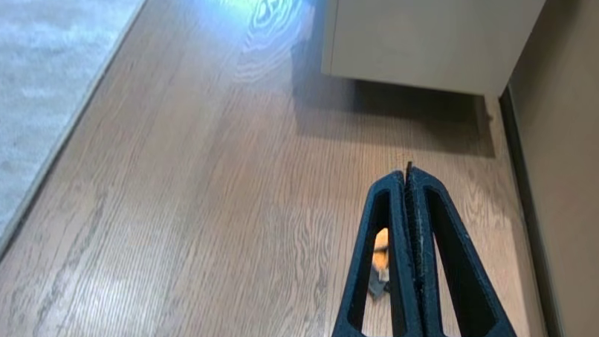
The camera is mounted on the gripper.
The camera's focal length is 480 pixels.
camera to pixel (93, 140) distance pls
about 999 mm
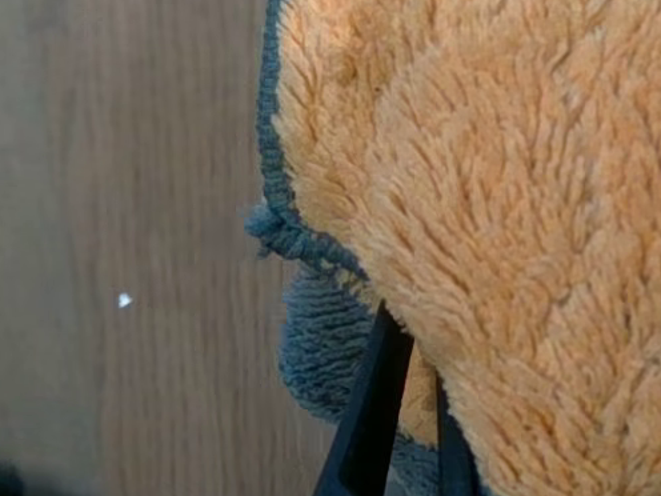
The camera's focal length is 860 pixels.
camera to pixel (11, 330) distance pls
about 534 mm
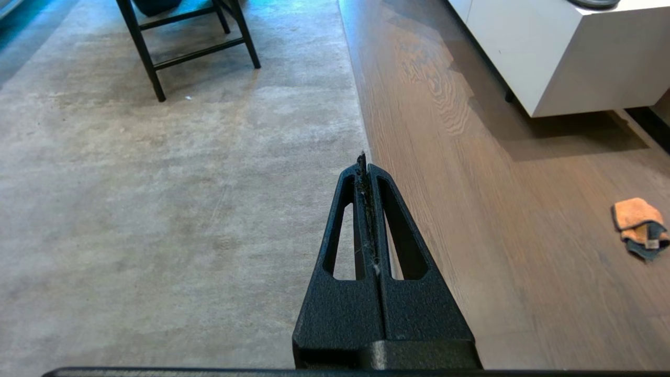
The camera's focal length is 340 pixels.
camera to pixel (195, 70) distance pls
about 1415 mm
